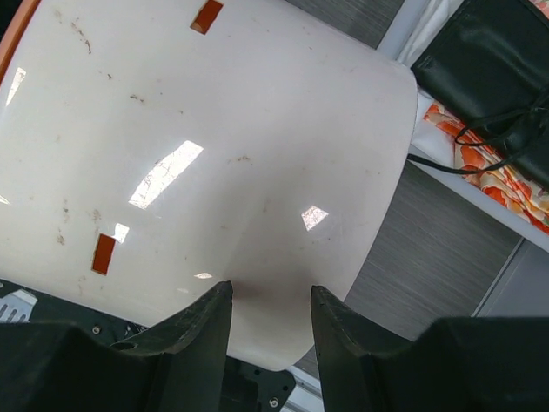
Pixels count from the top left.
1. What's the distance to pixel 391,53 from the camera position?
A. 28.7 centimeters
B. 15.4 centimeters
A
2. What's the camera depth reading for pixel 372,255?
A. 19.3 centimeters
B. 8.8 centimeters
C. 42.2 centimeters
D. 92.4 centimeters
C
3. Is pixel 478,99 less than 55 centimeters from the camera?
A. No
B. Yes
B
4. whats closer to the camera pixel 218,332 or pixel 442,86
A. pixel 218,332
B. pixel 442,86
A
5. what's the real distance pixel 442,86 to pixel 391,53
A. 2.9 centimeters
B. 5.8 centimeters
B
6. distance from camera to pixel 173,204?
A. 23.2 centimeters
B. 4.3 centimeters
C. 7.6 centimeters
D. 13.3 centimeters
D
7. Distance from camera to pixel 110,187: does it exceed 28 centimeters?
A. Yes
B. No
B
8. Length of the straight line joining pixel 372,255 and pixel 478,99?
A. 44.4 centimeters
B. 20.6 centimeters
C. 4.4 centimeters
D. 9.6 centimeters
B
